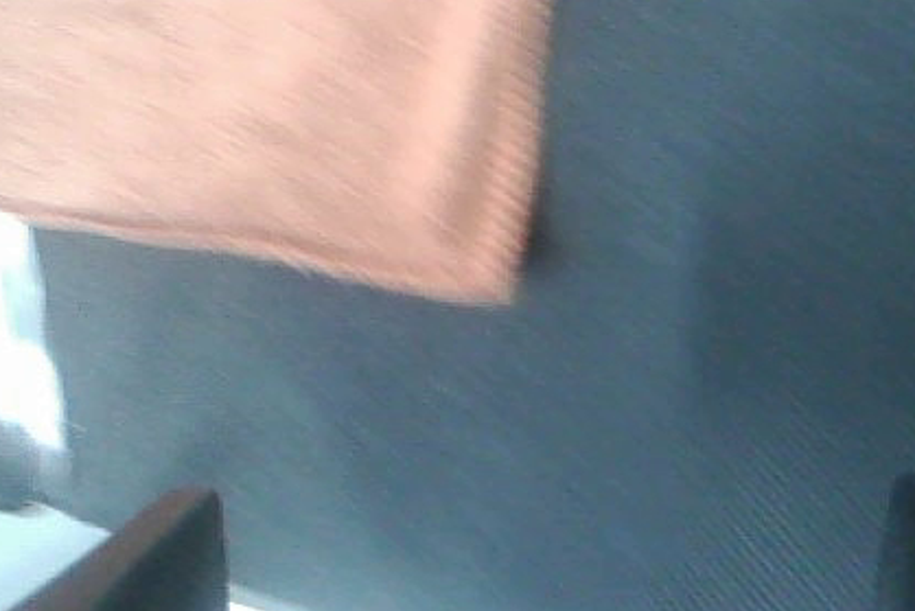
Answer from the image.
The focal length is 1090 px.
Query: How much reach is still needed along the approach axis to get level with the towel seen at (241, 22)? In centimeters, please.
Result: 12.6 cm
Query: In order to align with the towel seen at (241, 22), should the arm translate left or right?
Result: Left
